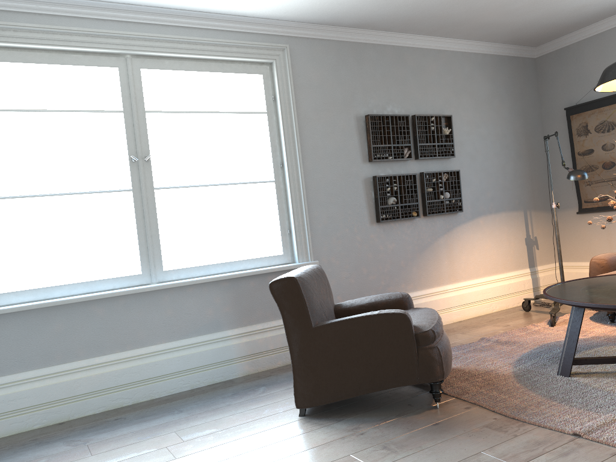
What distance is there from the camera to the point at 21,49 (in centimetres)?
349

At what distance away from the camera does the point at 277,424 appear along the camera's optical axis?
291cm

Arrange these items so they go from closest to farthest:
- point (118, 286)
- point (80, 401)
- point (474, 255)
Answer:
point (80, 401)
point (118, 286)
point (474, 255)

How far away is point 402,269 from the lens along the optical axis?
4.86 meters

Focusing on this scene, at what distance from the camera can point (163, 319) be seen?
12.4 ft

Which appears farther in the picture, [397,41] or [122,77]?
[397,41]

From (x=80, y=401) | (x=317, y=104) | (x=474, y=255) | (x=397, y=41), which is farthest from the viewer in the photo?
(x=474, y=255)

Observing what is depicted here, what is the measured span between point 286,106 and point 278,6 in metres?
0.75

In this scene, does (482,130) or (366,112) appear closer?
(366,112)

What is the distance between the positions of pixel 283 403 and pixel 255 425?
1.14 ft

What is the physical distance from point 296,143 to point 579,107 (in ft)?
10.4

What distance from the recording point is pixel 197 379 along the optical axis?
12.6 ft

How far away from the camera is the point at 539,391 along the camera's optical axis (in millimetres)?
2911

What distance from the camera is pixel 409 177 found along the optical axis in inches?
193

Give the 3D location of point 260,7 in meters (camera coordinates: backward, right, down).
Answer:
(-4.01, -0.36, -1.65)

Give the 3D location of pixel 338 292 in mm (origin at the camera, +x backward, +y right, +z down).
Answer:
(-4510, 257, 551)

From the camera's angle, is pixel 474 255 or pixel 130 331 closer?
pixel 130 331

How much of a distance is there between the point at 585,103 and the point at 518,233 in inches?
58.3

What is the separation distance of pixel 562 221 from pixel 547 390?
3432 millimetres

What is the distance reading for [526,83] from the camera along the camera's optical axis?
5866 mm

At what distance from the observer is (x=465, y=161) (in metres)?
5.34

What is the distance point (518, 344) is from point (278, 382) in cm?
176

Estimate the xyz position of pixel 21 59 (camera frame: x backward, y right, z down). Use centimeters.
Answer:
(-347, -186, -109)
